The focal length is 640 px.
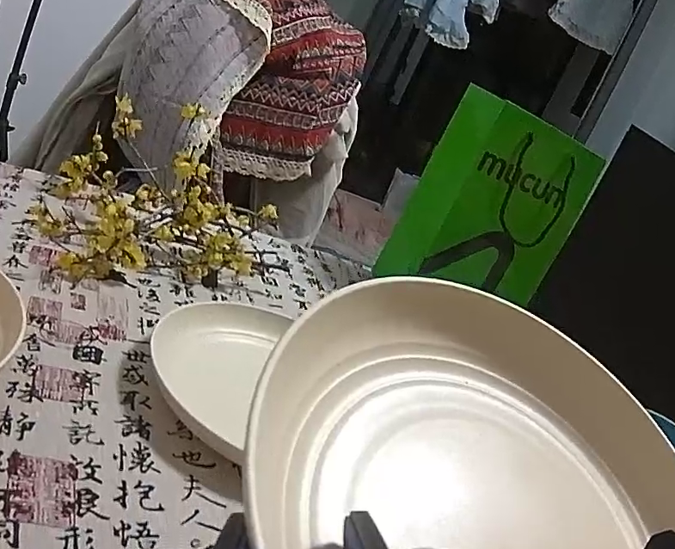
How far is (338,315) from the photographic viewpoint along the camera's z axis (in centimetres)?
20.3

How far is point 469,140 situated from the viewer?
72.7 centimetres

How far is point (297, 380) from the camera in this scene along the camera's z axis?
0.18 metres

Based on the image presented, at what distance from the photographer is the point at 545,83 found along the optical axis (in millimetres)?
3961

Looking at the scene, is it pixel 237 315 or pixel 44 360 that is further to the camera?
pixel 237 315

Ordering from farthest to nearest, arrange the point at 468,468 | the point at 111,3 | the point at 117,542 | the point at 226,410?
1. the point at 111,3
2. the point at 226,410
3. the point at 117,542
4. the point at 468,468

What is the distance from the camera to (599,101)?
8.078 feet

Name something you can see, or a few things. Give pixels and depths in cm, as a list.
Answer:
- smaller cream plate (216, 366): 48.1 cm

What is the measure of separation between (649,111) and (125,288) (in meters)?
2.68

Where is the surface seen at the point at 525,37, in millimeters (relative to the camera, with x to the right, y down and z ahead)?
(1122, -1440, 3556)

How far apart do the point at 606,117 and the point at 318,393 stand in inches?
106.03

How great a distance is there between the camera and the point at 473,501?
196mm

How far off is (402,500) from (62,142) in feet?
4.08

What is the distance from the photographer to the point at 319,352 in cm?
19.3

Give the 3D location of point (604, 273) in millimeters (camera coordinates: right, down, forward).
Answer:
(339, -10, 768)

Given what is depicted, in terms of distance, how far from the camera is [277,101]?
46.93 inches

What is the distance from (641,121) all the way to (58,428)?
2.81 meters

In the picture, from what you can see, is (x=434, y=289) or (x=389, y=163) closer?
(x=434, y=289)
